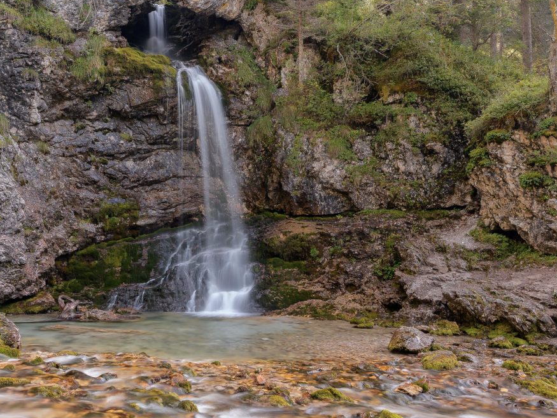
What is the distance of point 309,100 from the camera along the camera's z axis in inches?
688

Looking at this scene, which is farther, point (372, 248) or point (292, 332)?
point (372, 248)

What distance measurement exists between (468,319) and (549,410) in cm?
533

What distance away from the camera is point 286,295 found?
13.7 meters

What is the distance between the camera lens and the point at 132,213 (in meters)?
15.9

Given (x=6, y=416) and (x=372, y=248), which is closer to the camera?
(x=6, y=416)

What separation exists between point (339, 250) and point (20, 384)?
10688 millimetres

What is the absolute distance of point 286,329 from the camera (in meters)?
10.6

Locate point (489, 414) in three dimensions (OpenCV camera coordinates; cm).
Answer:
(248, 241, 488)

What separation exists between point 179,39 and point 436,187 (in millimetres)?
13785

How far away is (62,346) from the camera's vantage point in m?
7.75

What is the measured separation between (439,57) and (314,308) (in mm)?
11080

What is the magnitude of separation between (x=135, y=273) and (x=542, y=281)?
12456 millimetres

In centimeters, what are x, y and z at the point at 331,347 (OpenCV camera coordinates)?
(107, 280, 837)

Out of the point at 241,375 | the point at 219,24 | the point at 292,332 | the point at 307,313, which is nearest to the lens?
the point at 241,375

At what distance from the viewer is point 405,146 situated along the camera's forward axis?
15.4m

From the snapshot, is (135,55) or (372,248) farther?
(135,55)

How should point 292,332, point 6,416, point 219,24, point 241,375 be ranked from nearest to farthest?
point 6,416 → point 241,375 → point 292,332 → point 219,24

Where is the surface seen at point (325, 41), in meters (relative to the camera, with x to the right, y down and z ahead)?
(2.13, -7.58, 18.81)

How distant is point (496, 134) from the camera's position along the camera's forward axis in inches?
525

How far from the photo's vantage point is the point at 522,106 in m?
13.0

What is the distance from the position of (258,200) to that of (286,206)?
1.46 m

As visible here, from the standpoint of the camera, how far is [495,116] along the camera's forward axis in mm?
13472
